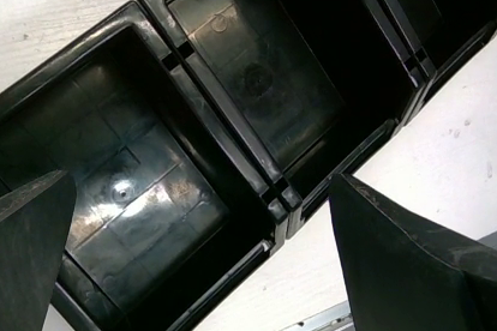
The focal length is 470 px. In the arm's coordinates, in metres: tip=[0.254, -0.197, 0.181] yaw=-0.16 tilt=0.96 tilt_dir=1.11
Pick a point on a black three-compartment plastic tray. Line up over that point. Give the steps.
Black three-compartment plastic tray: pixel (203, 116)
Spot straight below the gripper: (110, 159)
Offset right in the picture ~ 0.034 m
Offset up in the picture ~ 0.025 m
Picture right, in the arm's axes = (cos(yaw), sin(yaw)) = (cos(-0.16), sin(-0.16)) = (0.987, -0.159)
Picture up, in the arm's axes = (-sin(yaw), cos(yaw)) = (0.159, 0.987)
Move = offset right * picture right + offset up * picture up = 0.034 * (0.987, -0.159) + 0.025 * (0.159, 0.987) = (0.038, 0.019) m
Goal = tip + move = (0.254, -0.197) + (0.038, 0.019) = (0.292, -0.178) m
Distance to move = sqrt(0.038**2 + 0.019**2) = 0.042 m
Lined up already (within 0.02 m)? 0.042 >= 0.02, so no
